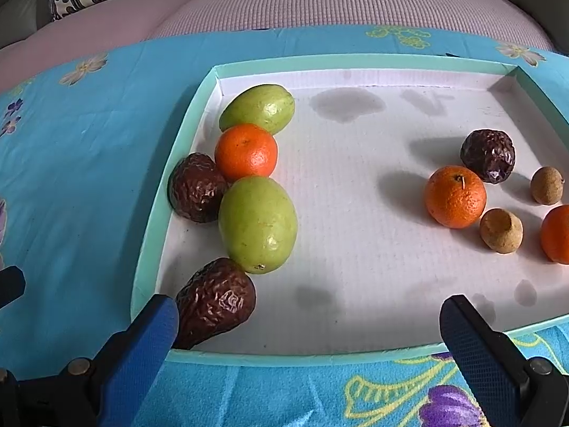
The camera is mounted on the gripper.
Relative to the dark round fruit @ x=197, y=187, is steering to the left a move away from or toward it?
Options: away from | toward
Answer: toward
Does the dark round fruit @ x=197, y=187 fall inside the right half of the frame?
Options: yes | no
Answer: no
